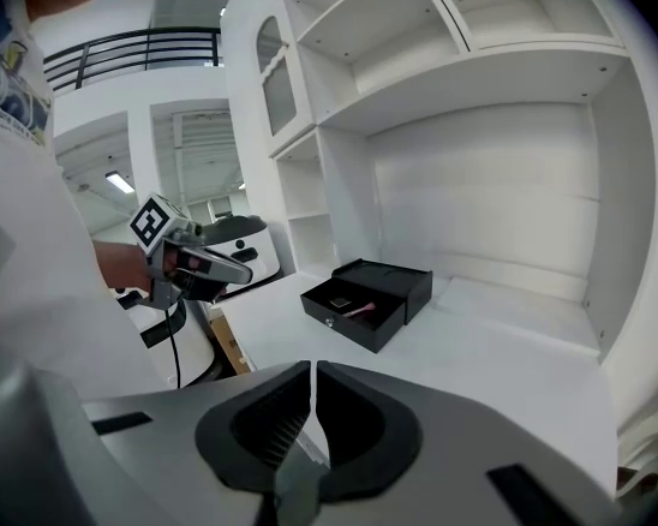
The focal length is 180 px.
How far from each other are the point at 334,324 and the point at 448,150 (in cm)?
57.3

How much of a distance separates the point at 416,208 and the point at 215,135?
316.9 centimetres

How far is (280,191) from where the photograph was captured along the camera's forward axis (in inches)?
27.45

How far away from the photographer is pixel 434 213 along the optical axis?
53.6 cm

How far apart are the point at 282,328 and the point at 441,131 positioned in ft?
2.32

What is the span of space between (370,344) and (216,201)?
472.4 cm

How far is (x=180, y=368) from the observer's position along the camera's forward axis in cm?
74.7

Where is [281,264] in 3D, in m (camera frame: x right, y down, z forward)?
(-0.373, 0.012, 1.408)

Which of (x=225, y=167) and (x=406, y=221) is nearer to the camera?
(x=406, y=221)

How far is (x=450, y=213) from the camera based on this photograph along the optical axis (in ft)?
1.63

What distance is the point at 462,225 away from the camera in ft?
1.57

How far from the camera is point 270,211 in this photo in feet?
4.28

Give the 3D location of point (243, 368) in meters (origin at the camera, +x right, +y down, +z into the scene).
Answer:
(-0.434, 0.533, 0.782)

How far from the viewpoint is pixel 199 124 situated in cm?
180.5

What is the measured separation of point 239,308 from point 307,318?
270 millimetres

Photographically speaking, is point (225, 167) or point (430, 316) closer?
point (430, 316)

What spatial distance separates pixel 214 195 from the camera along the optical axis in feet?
12.38

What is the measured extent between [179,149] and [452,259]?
3482mm

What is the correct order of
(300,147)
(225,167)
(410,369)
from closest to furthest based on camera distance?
(410,369) < (300,147) < (225,167)

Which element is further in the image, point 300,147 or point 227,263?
point 300,147

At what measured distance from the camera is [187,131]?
71.54 inches

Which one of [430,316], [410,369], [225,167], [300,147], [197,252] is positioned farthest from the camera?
[225,167]

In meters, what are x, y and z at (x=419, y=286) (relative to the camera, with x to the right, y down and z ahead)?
(0.203, 0.050, 0.386)
